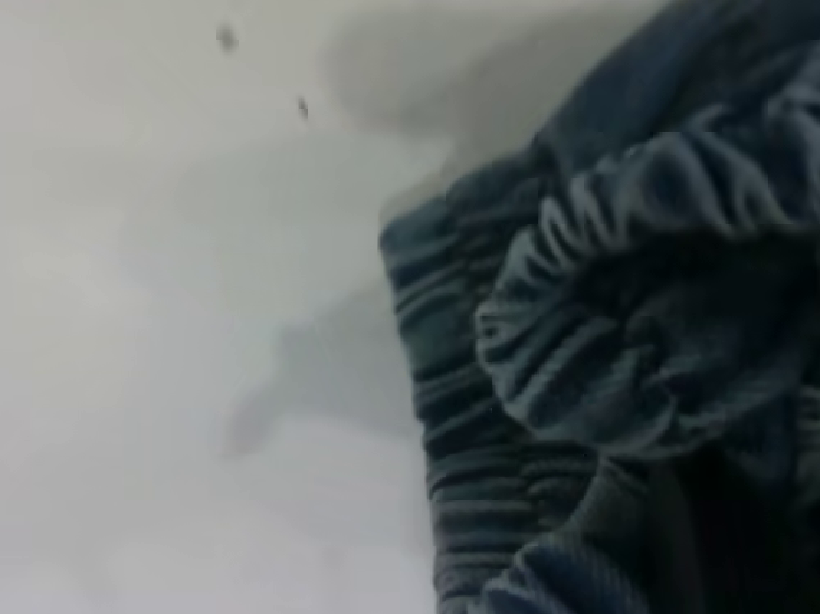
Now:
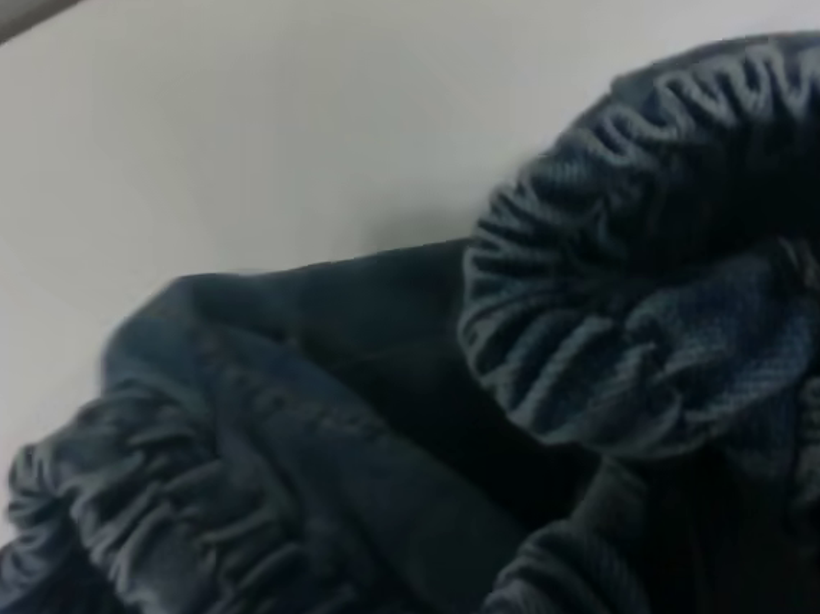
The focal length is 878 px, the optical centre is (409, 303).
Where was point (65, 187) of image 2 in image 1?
out of view
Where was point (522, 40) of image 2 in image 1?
out of view
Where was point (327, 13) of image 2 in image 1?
out of view
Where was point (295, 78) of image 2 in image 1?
out of view
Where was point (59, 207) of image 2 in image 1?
out of view
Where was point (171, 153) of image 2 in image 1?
out of view
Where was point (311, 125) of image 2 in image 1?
out of view
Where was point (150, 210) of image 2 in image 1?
out of view
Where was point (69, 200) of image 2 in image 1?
out of view
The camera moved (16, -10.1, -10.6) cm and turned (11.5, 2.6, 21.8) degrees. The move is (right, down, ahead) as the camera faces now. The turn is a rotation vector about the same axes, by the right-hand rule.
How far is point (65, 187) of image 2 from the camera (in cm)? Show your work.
In image 1: out of view, so can't triangulate
Estimated depth ≈ 42.4 cm
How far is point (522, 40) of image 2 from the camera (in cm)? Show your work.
In image 1: out of view, so can't triangulate
Estimated depth ≈ 40.4 cm
